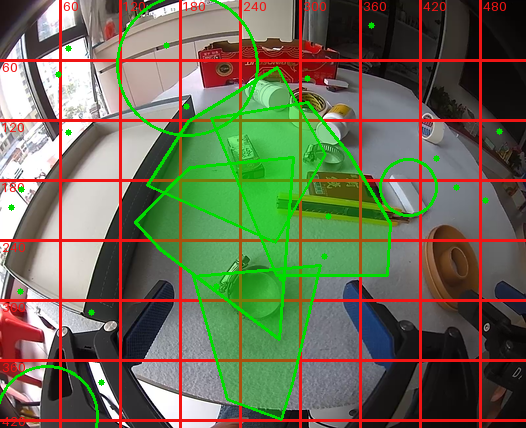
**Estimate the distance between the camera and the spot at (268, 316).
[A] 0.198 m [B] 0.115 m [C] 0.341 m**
[B]

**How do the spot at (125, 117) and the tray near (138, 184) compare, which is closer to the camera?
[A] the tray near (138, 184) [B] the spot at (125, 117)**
[A]

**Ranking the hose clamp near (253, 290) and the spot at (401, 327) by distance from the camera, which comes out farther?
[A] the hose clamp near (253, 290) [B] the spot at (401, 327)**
[A]

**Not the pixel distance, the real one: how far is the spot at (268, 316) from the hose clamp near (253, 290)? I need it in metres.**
0.021 m

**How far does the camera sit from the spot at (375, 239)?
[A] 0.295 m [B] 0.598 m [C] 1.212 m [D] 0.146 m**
[D]

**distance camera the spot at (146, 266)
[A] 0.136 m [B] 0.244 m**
[A]

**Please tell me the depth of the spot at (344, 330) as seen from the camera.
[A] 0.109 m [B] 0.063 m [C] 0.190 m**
[A]

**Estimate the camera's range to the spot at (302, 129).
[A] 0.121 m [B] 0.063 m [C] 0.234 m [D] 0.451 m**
[C]

